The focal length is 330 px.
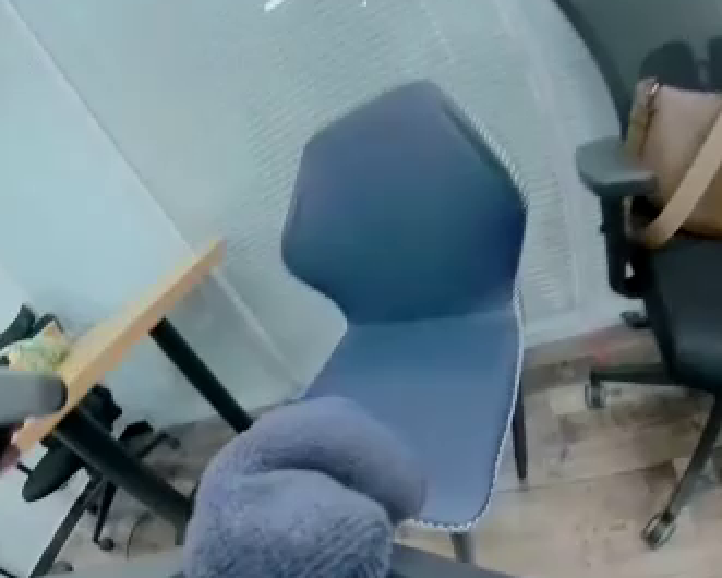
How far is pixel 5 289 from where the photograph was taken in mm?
1118

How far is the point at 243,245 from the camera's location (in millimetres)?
991

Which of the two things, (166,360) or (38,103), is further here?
(166,360)

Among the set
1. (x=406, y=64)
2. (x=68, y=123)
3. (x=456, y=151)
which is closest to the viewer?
(x=456, y=151)

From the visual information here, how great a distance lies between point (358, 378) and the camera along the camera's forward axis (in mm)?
564

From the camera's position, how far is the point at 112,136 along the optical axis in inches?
33.09

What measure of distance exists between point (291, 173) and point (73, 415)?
0.767 metres

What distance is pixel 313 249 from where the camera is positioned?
2.057 ft

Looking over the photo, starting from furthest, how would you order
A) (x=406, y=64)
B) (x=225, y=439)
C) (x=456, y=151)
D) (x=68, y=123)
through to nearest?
(x=225, y=439)
(x=68, y=123)
(x=406, y=64)
(x=456, y=151)

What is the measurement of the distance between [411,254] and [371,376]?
8.46 inches

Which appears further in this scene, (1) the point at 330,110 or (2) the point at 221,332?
(2) the point at 221,332

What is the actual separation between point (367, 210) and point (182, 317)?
96.8cm

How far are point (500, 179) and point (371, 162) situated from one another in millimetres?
198

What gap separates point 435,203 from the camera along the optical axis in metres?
0.489

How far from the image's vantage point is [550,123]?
27.96 inches

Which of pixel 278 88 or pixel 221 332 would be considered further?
pixel 221 332

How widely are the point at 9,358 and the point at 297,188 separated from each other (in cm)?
74.3

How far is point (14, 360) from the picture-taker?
0.475 metres

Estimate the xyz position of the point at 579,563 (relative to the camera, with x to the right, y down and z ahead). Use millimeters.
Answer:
(464, 500, 464)

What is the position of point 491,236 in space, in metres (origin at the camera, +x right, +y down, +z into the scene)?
(0.182, -0.076, 0.466)

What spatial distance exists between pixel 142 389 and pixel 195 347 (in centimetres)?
56.9

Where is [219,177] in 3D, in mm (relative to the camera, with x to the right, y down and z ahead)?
(-390, -332, 889)

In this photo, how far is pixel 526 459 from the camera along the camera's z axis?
2.194 feet
